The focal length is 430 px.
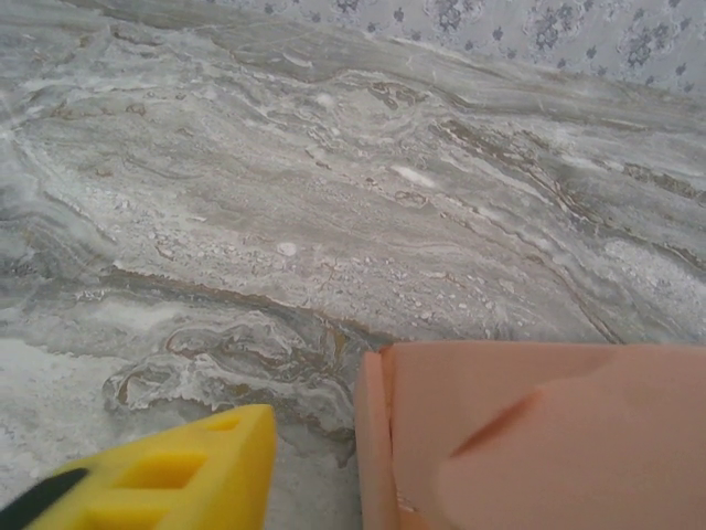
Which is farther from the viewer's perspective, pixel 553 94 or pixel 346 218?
pixel 553 94

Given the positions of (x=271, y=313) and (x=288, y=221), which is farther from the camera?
(x=288, y=221)

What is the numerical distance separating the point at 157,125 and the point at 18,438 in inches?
8.35

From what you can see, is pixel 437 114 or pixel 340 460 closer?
pixel 340 460

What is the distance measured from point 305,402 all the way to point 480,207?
0.594 feet

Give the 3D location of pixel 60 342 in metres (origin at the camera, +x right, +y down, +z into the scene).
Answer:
(-0.126, 0.033, 0.181)

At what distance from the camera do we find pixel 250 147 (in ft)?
0.97

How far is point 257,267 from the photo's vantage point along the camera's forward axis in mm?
226

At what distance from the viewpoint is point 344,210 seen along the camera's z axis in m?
0.27

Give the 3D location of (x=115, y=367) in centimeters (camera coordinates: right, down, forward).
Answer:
(-10.1, 4.2, 17.9)

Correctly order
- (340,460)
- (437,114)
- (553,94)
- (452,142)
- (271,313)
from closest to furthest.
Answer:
(340,460), (271,313), (452,142), (437,114), (553,94)

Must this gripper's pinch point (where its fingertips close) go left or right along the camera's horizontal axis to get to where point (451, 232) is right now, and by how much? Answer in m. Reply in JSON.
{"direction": "right", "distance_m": 0.057}

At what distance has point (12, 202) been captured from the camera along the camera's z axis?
0.749 feet

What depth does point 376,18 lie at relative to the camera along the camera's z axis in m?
0.48

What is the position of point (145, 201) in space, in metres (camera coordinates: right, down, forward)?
(-0.121, -0.036, 0.244)

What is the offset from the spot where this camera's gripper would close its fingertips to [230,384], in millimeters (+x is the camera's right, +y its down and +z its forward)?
(-55, 15, 89)

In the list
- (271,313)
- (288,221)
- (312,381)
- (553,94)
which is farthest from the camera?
(553,94)

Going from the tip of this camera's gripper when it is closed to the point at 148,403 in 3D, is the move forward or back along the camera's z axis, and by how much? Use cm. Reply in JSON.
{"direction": "forward", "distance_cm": 7.8}

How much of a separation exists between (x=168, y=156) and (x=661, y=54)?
0.56 meters

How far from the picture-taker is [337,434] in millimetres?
175

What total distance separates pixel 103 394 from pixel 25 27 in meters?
0.35

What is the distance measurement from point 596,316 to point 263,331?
0.18 metres

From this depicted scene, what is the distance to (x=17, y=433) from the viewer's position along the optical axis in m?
0.16

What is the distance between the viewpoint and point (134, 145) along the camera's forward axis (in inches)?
10.87

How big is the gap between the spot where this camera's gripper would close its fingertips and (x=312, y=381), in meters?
0.10

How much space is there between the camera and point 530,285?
0.822 ft

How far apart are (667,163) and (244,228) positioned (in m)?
0.37
